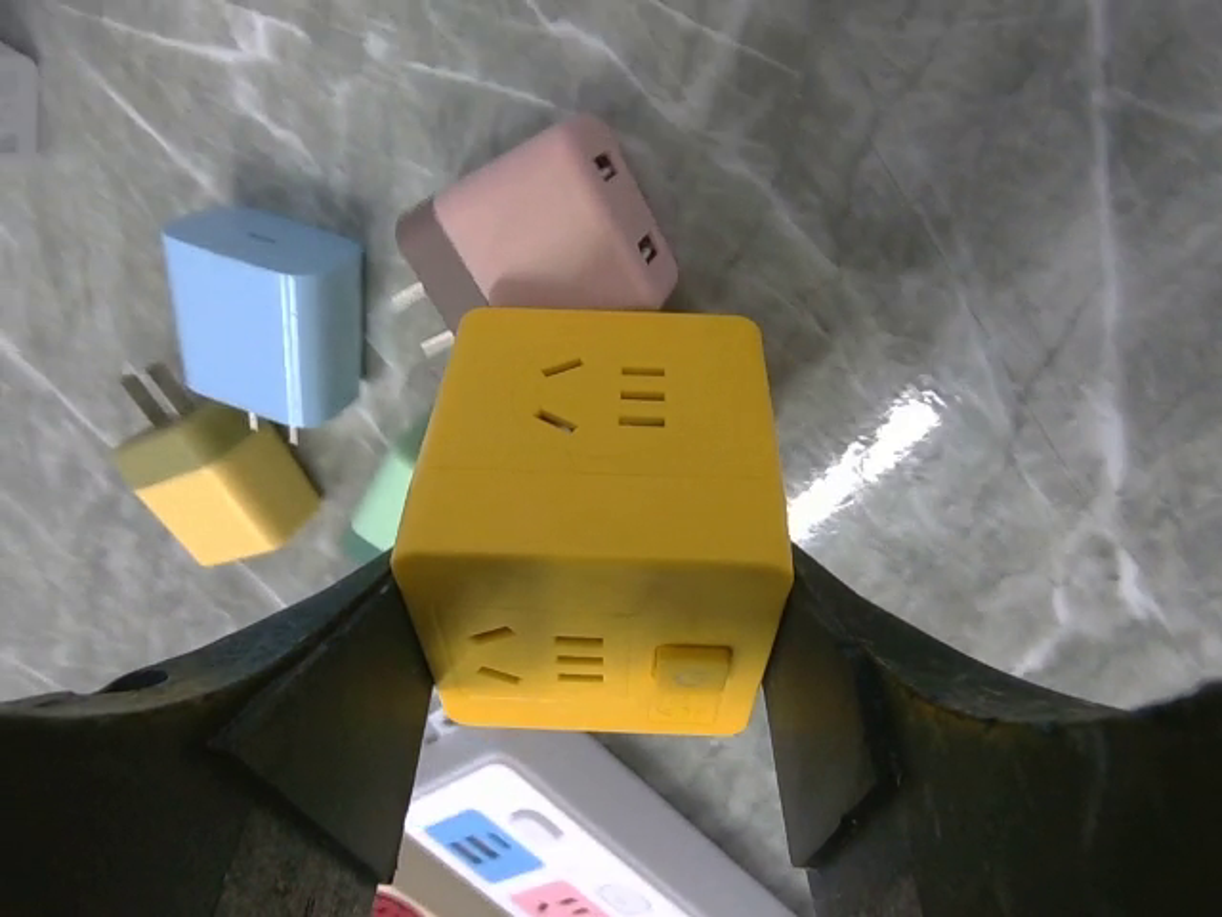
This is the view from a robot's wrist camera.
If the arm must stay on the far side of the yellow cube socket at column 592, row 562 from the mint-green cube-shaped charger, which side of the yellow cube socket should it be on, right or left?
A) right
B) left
A
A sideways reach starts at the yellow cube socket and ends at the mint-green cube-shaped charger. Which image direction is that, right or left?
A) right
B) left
B
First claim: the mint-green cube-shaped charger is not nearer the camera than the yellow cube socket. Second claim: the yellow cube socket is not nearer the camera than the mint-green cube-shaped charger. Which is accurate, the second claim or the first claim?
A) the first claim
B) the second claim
A
